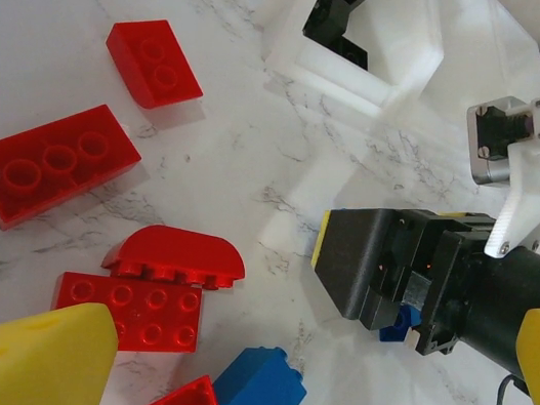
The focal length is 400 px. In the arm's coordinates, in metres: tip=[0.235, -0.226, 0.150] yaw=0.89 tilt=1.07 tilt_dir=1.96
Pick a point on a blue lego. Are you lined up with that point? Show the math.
Blue lego: pixel (258, 392)
Spot straight below the gripper: (141, 334)
Offset right in the picture ≈ 0.057 m
Offset up in the picture ≈ -0.026 m
Picture right, in the arm's axes = (cos(yaw), sin(yaw)) = (cos(0.89), sin(0.89)) = (0.629, 0.777)
Picture up, in the arm's axes = (-sin(yaw), cos(yaw)) = (-0.777, 0.629)
Move = offset right × picture right + offset up × picture up = 0.057 × (0.629, 0.777) + (-0.026) × (-0.777, 0.629) = (0.056, 0.028) m
Goal = tip + move = (0.235, -0.226) + (0.056, 0.028) = (0.291, -0.198) m
Distance to move = √(0.056² + 0.028²) = 0.063 m
Lined up (within 0.02 m)? 0.063 ≥ 0.02, so no
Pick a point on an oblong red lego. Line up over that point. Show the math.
Oblong red lego: pixel (161, 253)
Spot straight below the gripper: (141, 334)
Offset right in the picture ≈ -0.001 m
Offset up in the picture ≈ 0.036 m
Picture right, in the arm's axes = (cos(yaw), sin(yaw)) = (cos(0.89), sin(0.89)) = (0.629, 0.777)
Picture up, in the arm's axes = (-sin(yaw), cos(yaw)) = (-0.777, 0.629)
Move = offset right × picture right + offset up × picture up = -0.001 × (0.629, 0.777) + 0.036 × (-0.777, 0.629) = (-0.029, 0.022) m
Goal = tip + move = (0.235, -0.226) + (-0.029, 0.022) = (0.206, -0.204) m
Distance to move = √((-0.029)² + 0.022²) = 0.036 m
Lined up to begin with (within 0.02 m)? 0.036 ≥ 0.02, so no
